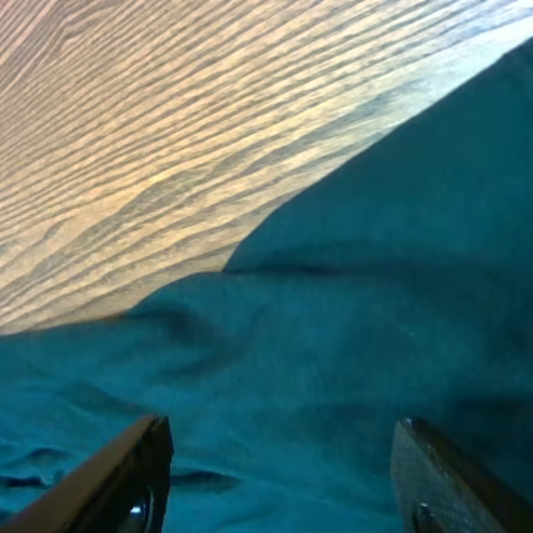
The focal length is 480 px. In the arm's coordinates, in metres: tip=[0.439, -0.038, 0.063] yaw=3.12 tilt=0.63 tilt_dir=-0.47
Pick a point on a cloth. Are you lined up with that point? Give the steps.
Cloth: at (496, 287)
Going straight down, the gripper lands at: (395, 349)
Error right in the image ~ 0.027 m
Error up in the image ~ 0.022 m
Image right, in the arm's axes = (cos(yaw), sin(yaw)) = (cos(3.12), sin(3.12)) = (-1.000, 0.022)
Image up, in the arm's axes = (-sin(yaw), cos(yaw)) = (-0.022, -1.000)
Move = error right * image right + error up * image up = 0.027 * (-1.000, 0.022) + 0.022 * (-0.022, -1.000) = (-0.027, -0.021) m
Goal = tip + move = (0.439, -0.038) + (-0.027, -0.021) = (0.412, -0.059) m
Distance to move = sqrt((-0.027)**2 + (-0.021)**2) = 0.034 m
Lined up (within 0.02 m)? 0.034 >= 0.02, so no
